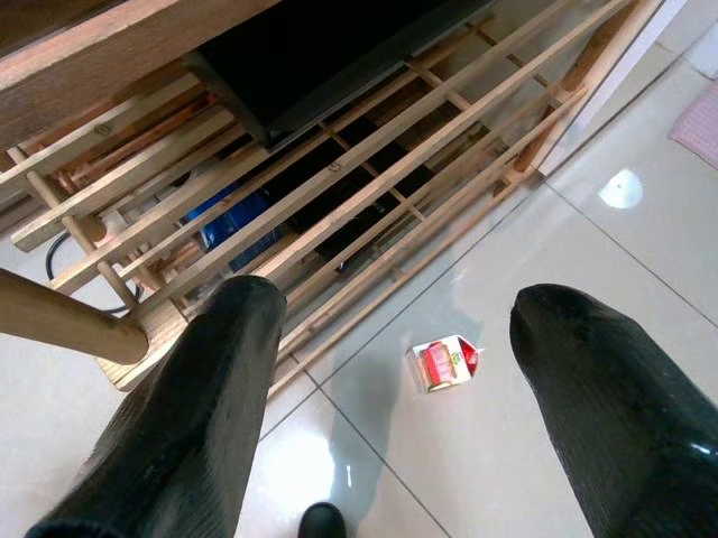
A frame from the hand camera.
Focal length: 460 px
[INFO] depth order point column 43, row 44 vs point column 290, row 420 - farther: point column 290, row 420
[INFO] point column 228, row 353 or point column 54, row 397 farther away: point column 54, row 397
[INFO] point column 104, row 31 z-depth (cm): 11.4
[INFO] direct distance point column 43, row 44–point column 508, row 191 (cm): 75.3
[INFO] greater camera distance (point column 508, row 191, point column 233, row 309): point column 508, row 191
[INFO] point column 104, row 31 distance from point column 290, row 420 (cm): 65.5
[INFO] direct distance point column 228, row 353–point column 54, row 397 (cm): 79.3
